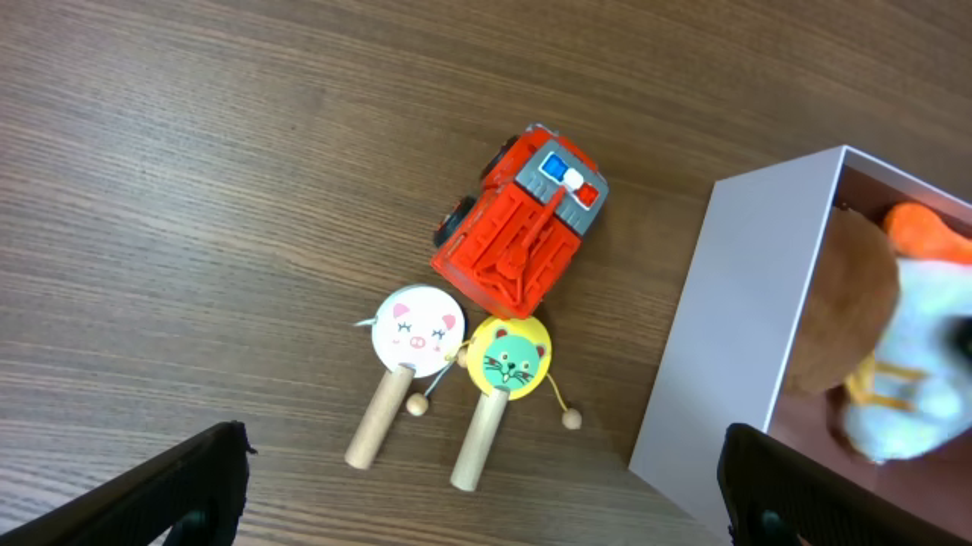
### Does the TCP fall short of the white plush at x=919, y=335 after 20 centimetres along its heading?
No.

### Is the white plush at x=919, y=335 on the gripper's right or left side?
Right.

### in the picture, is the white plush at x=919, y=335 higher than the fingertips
Yes.

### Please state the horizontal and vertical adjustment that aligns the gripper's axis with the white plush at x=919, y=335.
Right 22.4 centimetres; down 6.7 centimetres.

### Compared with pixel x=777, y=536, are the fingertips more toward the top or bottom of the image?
Top.

